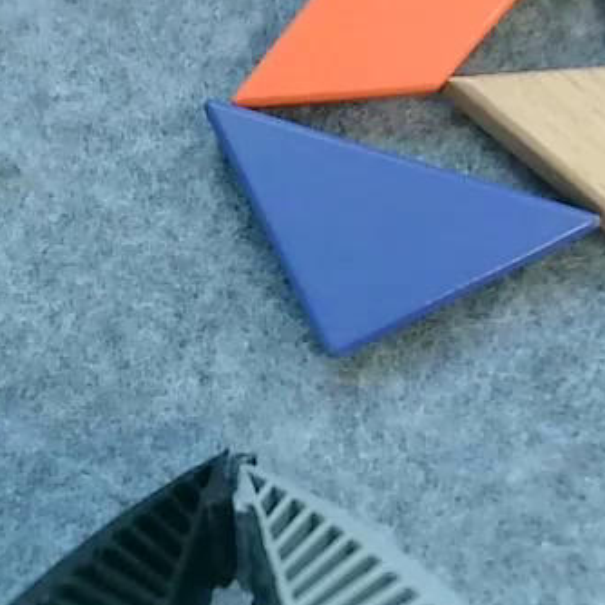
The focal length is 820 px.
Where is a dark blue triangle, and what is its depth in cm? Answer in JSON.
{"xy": [381, 230], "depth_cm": 12.6}
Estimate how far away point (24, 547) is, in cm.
13.8
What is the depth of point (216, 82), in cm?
14.1
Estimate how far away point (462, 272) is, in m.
0.12
